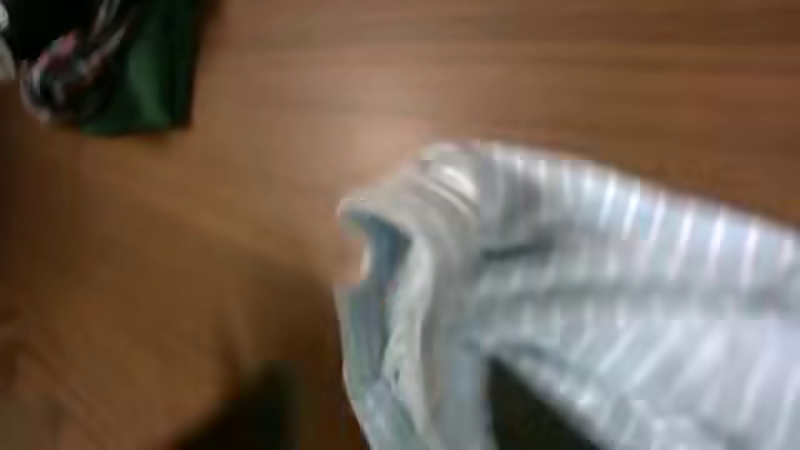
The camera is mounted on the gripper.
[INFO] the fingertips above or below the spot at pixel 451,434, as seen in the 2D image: above
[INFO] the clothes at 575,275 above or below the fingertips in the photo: above
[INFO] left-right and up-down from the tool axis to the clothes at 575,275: right by 7.7 cm; down by 2.2 cm
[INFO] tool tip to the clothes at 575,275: 11.2 cm
